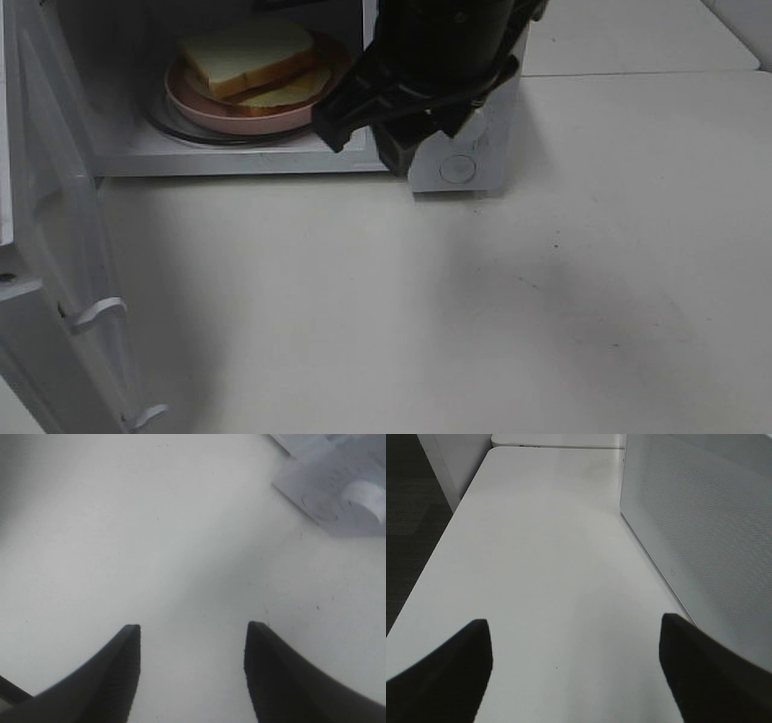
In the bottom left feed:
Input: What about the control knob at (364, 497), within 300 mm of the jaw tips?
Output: Yes.
